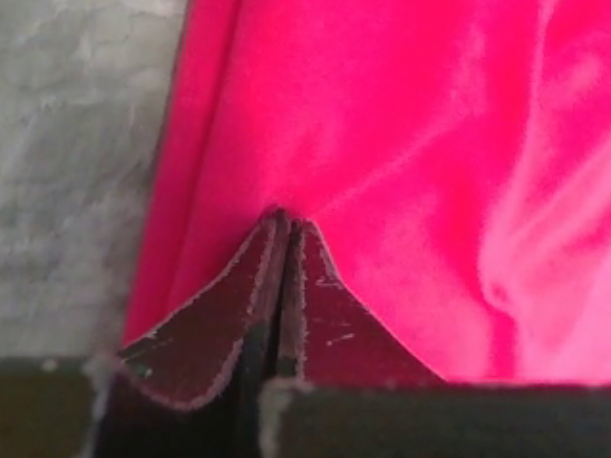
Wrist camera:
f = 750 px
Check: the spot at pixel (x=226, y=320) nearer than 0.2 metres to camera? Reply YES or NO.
YES
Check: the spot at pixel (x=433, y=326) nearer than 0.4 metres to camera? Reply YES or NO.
YES
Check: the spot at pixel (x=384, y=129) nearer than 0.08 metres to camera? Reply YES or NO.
NO
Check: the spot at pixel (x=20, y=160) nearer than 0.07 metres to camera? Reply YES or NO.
NO
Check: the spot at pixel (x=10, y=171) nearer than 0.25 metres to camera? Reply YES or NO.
YES
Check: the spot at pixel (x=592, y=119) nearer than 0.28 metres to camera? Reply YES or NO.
YES
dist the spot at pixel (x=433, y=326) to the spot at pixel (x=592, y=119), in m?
approximately 0.067 metres
